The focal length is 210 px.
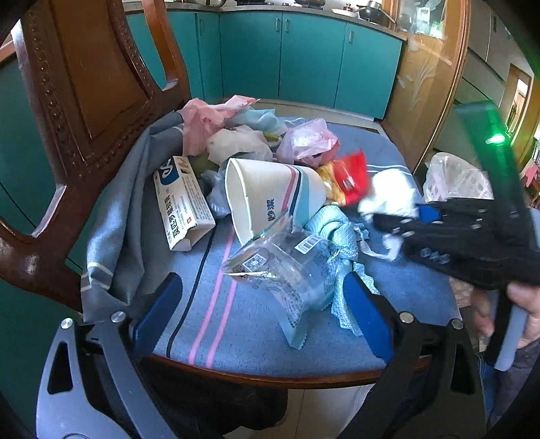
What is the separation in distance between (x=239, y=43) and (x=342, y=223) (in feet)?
4.920

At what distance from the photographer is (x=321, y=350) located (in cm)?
13.5

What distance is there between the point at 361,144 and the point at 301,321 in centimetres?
29.4

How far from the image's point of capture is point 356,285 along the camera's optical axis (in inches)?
3.60

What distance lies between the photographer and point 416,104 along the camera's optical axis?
2.769 feet

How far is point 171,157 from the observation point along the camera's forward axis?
0.837 feet

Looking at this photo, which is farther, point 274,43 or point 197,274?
point 274,43

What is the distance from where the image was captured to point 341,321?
0.142 meters

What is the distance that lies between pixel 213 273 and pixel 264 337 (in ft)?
0.245

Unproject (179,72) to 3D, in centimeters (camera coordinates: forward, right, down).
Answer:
(28.8, -15.0, -26.4)

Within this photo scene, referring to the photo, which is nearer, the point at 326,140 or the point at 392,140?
the point at 326,140

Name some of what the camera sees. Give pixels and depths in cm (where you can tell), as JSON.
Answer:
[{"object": "clear wrapper", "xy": [287, 270]}, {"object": "red packet", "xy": [351, 176], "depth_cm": 18.5}, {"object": "white carton", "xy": [182, 206], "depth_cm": 19.6}, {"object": "blue striped cloth", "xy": [236, 324], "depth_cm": 15.2}, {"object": "paper cup", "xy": [270, 199], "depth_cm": 16.3}]

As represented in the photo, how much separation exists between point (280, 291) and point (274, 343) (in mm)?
46

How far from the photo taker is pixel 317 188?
187mm

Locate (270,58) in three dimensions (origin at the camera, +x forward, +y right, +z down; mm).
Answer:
(1122, 62, -1094)

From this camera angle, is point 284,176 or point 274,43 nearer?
point 284,176

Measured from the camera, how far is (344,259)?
164mm

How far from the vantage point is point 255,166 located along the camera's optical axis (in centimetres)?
15.5
